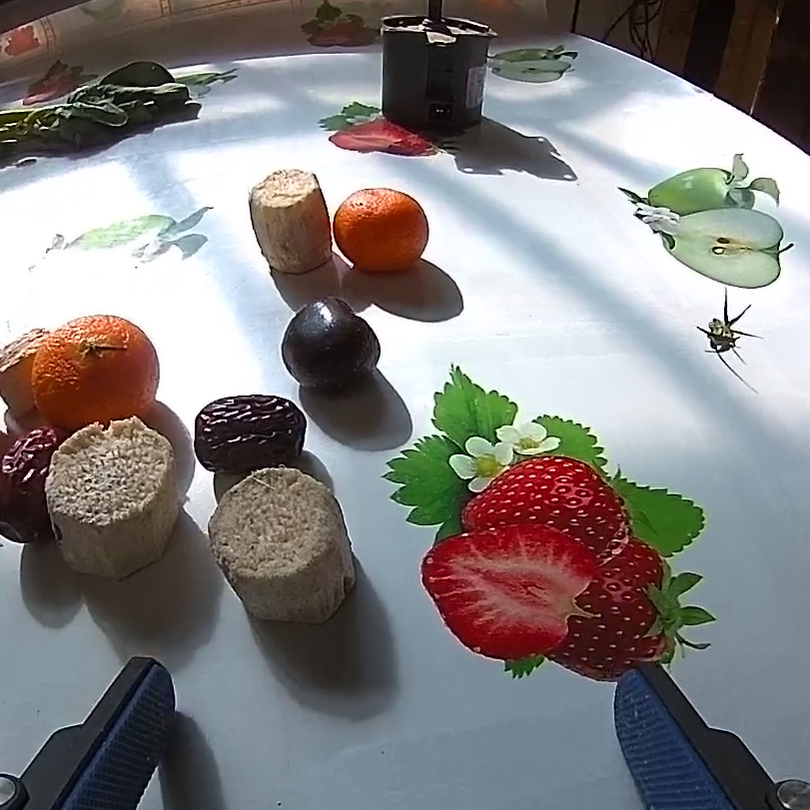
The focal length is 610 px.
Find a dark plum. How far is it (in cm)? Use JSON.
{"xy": [331, 344], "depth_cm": 15.5}
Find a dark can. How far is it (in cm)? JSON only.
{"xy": [435, 69], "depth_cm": 26.3}
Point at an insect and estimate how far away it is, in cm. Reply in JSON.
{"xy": [722, 334], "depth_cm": 18.9}
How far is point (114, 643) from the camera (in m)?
0.125
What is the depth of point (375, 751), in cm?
11.3
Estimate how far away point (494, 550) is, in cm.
13.9
